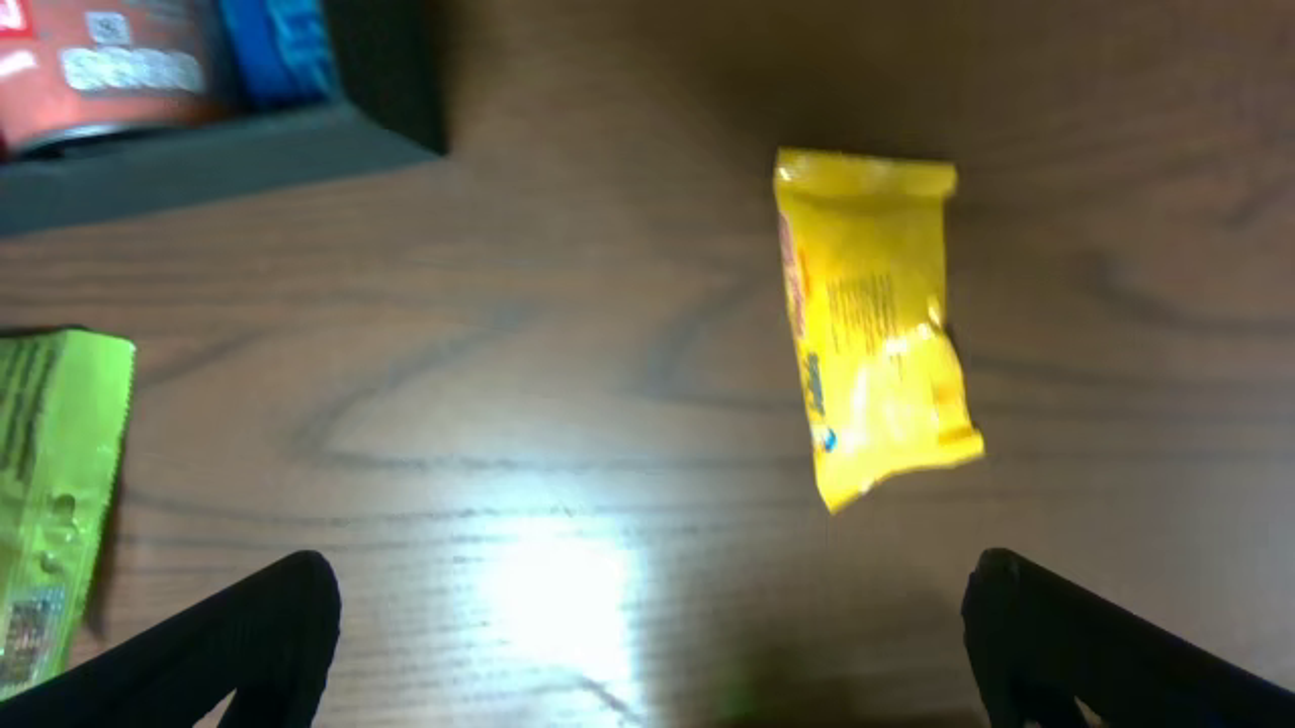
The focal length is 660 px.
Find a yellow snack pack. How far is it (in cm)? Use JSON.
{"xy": [860, 203], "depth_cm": 23.0}
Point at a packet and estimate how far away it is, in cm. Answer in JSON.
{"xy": [65, 371], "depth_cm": 24.7}
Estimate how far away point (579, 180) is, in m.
0.244
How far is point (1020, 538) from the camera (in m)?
0.259
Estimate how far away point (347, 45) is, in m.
0.173
